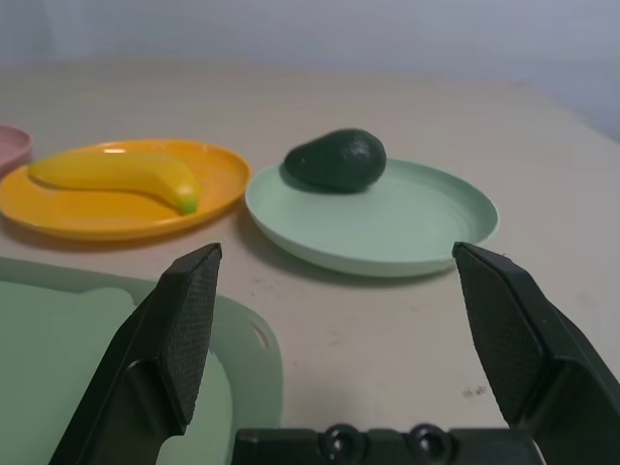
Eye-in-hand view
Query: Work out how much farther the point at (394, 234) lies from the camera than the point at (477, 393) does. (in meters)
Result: 0.108 m
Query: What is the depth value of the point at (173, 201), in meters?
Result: 0.310 m
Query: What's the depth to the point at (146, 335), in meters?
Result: 0.083 m
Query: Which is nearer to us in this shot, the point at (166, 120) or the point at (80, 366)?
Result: The point at (80, 366)
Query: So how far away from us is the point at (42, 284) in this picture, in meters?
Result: 0.238 m
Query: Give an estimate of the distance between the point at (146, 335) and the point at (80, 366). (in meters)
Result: 0.142 m
